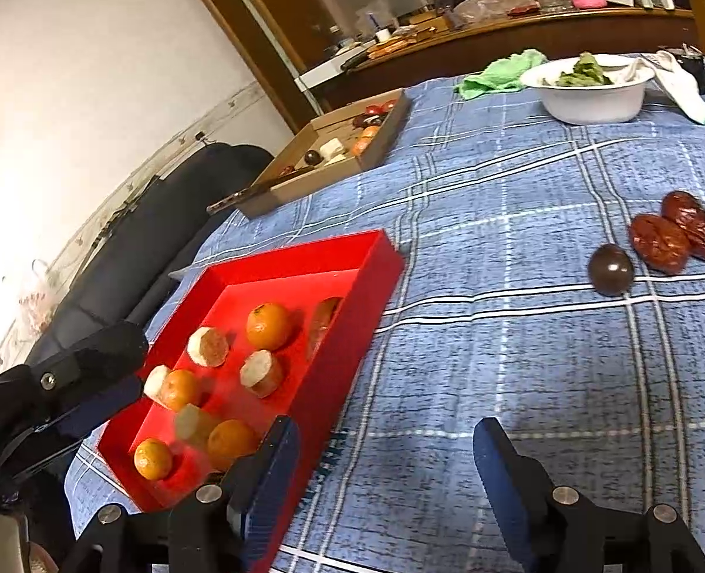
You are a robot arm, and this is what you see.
Operator: Does the blue checked counter seen at [507, 334] lie farther from the camera than the spot at pixel [136, 488]?
Robot: nope
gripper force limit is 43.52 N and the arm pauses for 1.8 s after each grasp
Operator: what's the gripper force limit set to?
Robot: 43.52 N
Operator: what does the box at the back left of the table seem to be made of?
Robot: brown cardboard
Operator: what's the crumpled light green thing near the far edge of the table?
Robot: it looks like a green cloth.
Operator: Which is the more distant of the spot at pixel [570, 191] and the dark round fruit seen at [610, 269]?
Robot: spot at pixel [570, 191]
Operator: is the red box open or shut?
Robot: the red box is open at the top, so you can see what's in it.
